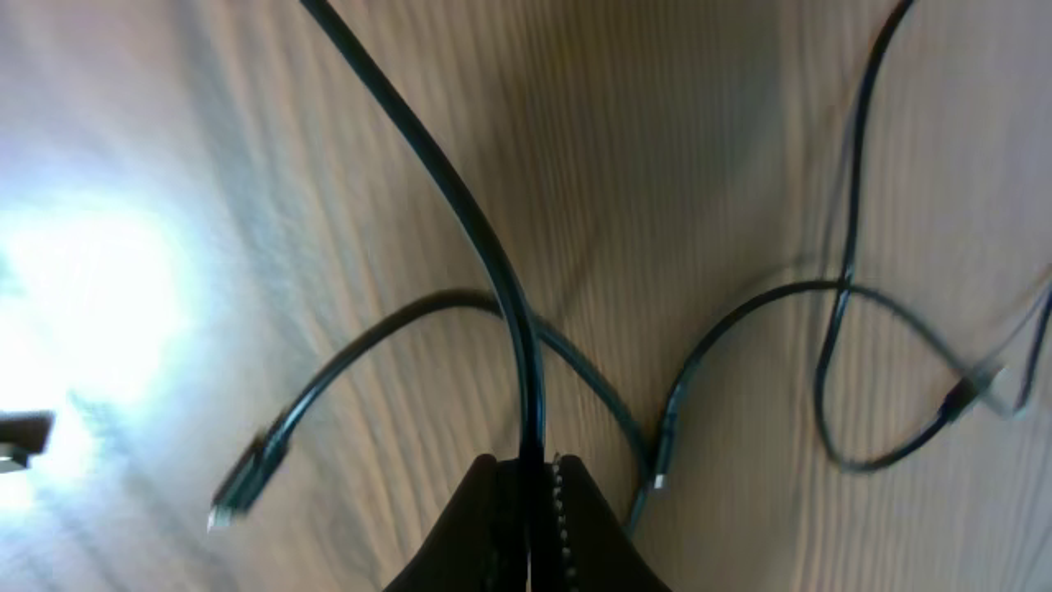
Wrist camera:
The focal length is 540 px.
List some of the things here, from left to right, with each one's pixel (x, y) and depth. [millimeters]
black plastic part: [23, 436]; 141 mm
black plastic part: [260, 461]; 165 mm
black plastic part: [668, 426]; 225 mm
black plastic part: [965, 392]; 307 mm

